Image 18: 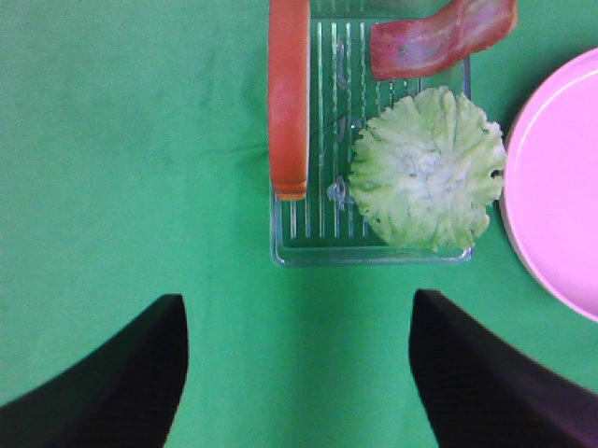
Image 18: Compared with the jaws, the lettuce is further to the right in the image.
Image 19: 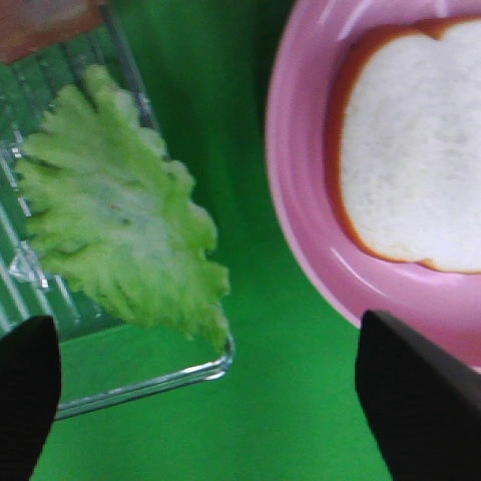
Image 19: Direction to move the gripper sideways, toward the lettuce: left.
